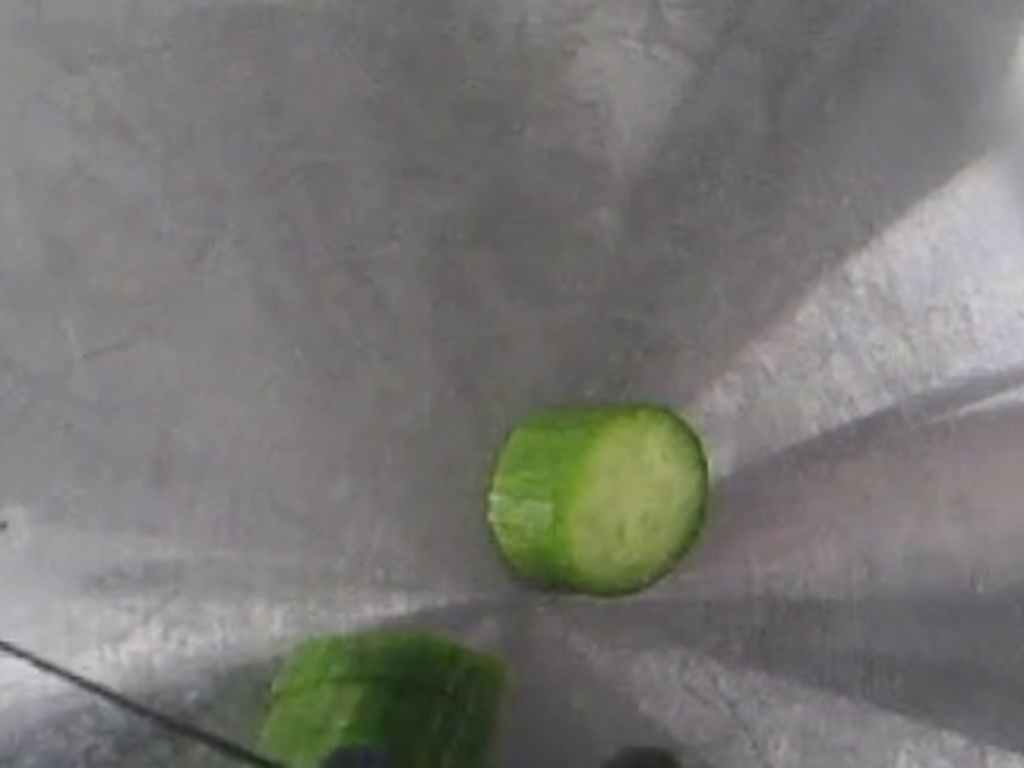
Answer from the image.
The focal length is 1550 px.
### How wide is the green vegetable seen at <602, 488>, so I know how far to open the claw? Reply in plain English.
Looks like 2.6 cm.

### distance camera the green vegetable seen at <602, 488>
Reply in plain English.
Estimated at 17.6 cm.

